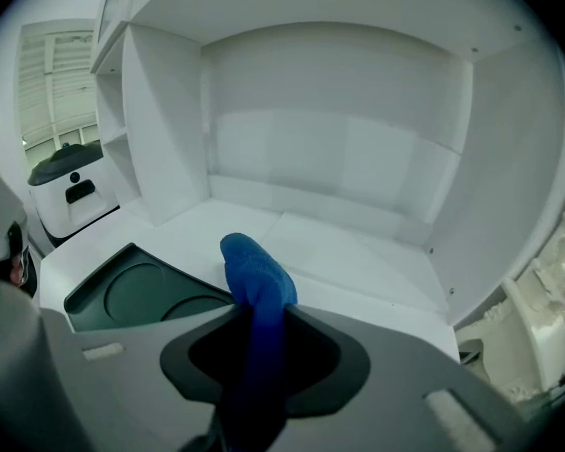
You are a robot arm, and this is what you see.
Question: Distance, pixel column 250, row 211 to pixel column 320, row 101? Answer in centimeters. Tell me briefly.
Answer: Measured in 3D, the distance from pixel column 250, row 211 to pixel column 320, row 101 is 34.0 cm.

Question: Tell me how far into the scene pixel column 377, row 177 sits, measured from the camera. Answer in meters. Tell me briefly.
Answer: From the viewpoint of this photo, pixel column 377, row 177 is 0.333 m away.

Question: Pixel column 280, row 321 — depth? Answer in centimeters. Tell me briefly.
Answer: Seen from the camera, pixel column 280, row 321 lies at a depth of 8.8 cm.

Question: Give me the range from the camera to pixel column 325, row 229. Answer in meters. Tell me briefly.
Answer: The depth of pixel column 325, row 229 is 0.368 m.

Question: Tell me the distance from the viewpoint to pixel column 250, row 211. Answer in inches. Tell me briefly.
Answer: Seen from the camera, pixel column 250, row 211 lies at a depth of 17.1 in.

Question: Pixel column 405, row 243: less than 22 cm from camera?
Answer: No.

